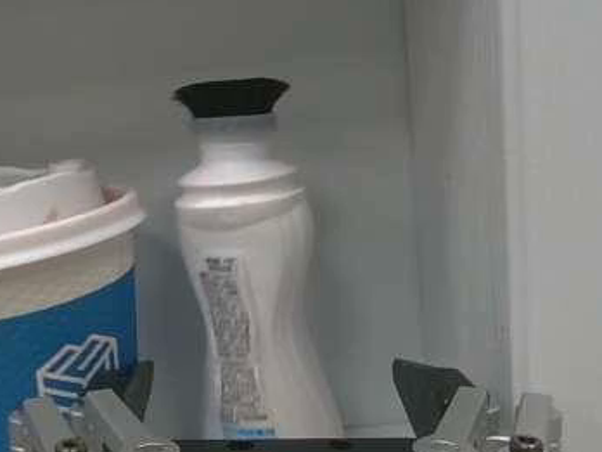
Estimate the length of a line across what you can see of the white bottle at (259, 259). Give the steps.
True size ≈ 3.9 cm
Opposite edges: (188, 270), (311, 252)
Apparent size = √((311 - 188)² + (270 - 252)²) = 124 px
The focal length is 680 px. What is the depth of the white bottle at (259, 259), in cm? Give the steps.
Depth = focal length · true size / apparent size = 680 · 3.9 / 124 = 21.4 cm
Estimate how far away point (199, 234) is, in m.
0.208
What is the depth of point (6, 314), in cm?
17.4
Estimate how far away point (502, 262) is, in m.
0.166
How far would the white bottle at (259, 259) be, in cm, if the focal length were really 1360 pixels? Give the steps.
Depth = focal length · true size / apparent size = 1360 · 3.9 / 124 = 42.8 cm
